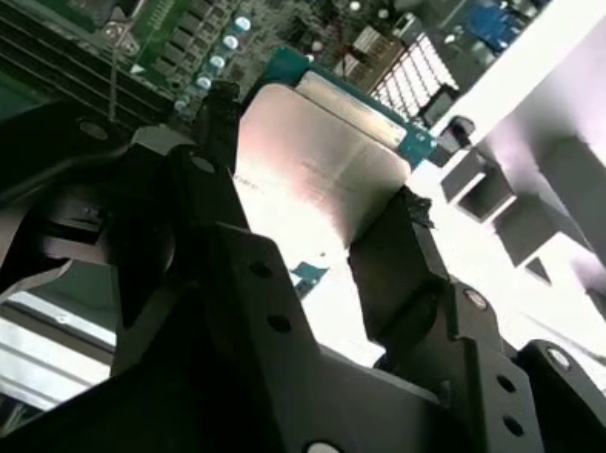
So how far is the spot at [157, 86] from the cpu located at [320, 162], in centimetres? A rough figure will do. approx. 23 cm
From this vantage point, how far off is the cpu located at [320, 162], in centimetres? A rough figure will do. approx. 15 cm
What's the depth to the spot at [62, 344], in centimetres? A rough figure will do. approx. 26 cm
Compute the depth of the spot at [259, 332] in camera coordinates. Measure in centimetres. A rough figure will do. approx. 7 cm
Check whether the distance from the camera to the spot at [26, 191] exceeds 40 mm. yes
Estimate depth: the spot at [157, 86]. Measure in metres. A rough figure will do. approx. 0.35 m
